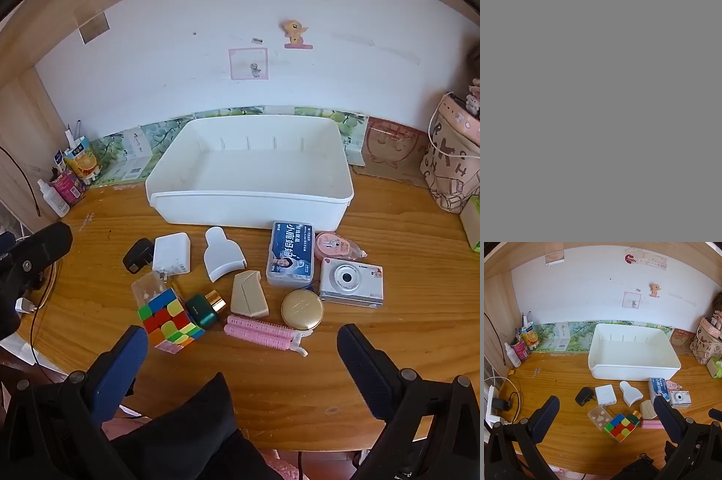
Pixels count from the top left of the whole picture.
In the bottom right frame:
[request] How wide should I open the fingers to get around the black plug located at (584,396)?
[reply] 4.2cm
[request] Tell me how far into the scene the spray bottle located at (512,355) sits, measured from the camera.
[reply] 37.4cm
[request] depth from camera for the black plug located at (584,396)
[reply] 31.9cm
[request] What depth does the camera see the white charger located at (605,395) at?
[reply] 31.8cm
